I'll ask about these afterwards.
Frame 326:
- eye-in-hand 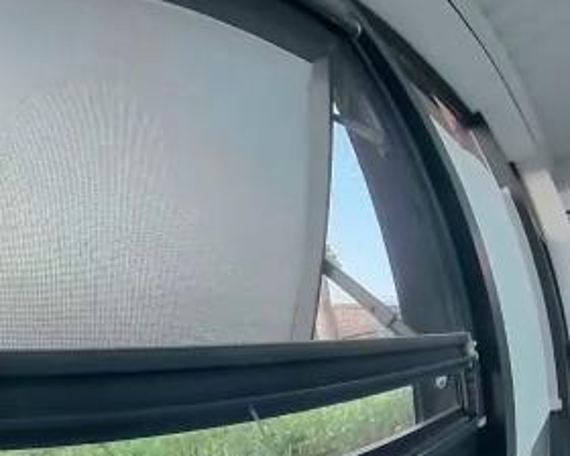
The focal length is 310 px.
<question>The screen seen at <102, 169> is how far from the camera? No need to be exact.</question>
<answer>It's about 42 cm away.</answer>
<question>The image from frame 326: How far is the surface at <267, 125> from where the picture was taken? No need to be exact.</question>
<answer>About 64 cm from the camera.</answer>
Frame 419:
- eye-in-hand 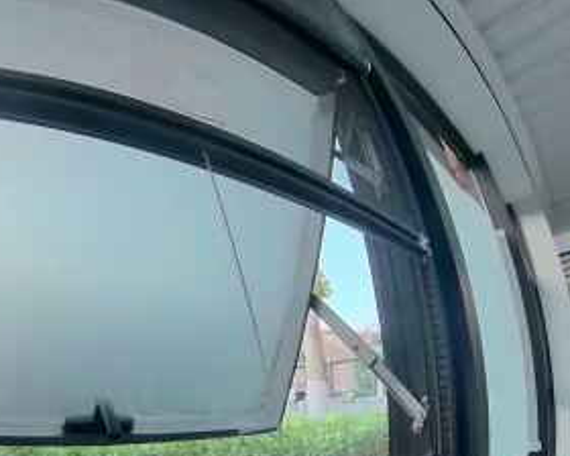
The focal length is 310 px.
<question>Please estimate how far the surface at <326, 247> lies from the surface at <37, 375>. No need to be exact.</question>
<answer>Around 59 cm.</answer>
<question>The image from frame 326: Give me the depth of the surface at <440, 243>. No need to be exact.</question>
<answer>Approximately 50 cm.</answer>
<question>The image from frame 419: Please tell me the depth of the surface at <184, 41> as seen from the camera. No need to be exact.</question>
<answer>Close to 54 cm.</answer>
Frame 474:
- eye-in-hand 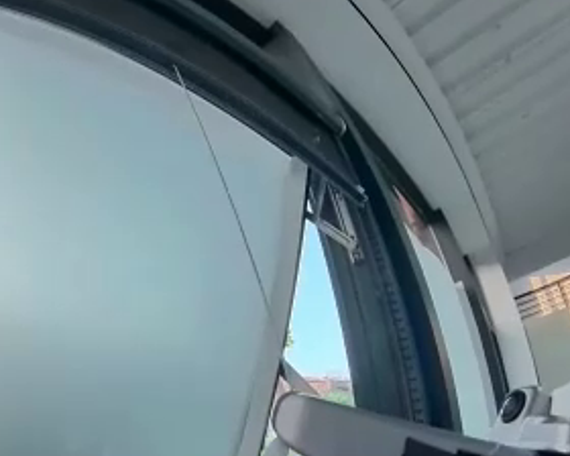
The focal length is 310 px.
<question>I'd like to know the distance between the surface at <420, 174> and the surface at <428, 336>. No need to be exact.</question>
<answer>The distance is about 173 cm.</answer>
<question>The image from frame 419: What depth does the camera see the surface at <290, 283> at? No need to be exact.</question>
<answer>66 cm or so.</answer>
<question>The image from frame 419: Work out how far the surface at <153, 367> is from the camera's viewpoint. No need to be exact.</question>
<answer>The camera is 44 cm from the surface at <153, 367>.</answer>
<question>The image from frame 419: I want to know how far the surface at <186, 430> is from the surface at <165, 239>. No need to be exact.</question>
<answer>Around 35 cm.</answer>
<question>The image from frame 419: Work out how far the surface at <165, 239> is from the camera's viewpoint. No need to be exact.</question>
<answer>About 48 cm from the camera.</answer>
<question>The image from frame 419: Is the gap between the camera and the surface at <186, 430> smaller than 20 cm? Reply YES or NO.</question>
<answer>NO</answer>
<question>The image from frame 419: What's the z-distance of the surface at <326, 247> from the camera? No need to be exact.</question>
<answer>Maybe 68 cm.</answer>
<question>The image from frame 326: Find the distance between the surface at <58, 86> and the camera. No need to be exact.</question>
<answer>It's roughly 38 cm from the lens.</answer>
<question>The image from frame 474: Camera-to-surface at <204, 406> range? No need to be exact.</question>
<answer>The surface at <204, 406> sits about 46 cm away.</answer>
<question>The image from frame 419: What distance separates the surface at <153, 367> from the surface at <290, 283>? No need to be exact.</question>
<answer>~33 cm</answer>
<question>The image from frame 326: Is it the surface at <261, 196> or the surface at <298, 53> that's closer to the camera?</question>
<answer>The closer one is the surface at <261, 196>.</answer>
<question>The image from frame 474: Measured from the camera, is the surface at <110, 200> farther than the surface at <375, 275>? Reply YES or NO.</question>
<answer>NO</answer>
